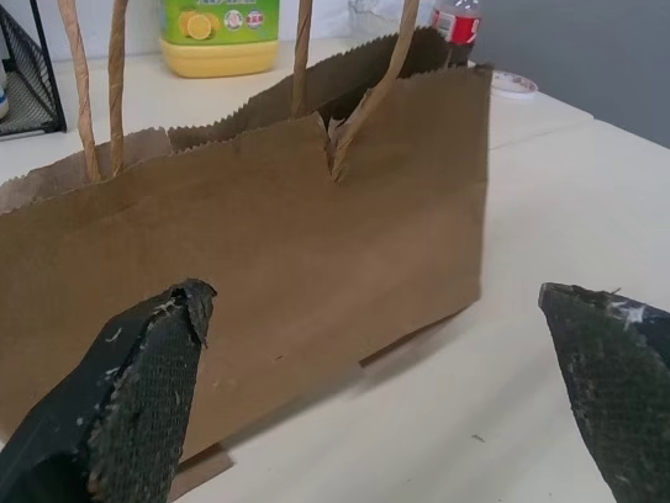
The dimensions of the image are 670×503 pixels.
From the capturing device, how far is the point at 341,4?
75.8cm

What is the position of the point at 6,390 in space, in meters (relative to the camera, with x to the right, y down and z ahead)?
(-0.107, 0.045, 0.156)

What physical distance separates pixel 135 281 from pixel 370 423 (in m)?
0.142

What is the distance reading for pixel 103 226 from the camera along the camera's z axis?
0.496 ft

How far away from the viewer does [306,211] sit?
19.0cm

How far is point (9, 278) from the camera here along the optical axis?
142mm

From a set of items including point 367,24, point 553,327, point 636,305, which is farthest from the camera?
point 367,24

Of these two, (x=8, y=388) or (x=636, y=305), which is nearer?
(x=636, y=305)

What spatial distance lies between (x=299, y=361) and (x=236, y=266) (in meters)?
0.067

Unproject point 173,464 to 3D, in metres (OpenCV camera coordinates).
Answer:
(-0.027, 0.036, 0.081)

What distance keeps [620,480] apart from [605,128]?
653 millimetres

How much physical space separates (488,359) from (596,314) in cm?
21.8

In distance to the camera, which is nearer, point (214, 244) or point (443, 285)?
point (214, 244)

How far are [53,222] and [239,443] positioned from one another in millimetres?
139

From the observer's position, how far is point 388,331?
0.254 meters

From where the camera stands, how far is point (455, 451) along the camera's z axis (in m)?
0.239

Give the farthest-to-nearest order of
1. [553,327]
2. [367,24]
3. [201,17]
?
[367,24]
[201,17]
[553,327]

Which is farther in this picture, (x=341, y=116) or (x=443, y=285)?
(x=443, y=285)

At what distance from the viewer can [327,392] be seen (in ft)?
0.843

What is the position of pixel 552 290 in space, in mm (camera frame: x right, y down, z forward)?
(45, 8, 99)

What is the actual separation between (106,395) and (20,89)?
56.0 centimetres

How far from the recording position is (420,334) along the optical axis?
297 mm

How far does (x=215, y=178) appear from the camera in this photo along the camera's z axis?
165 millimetres
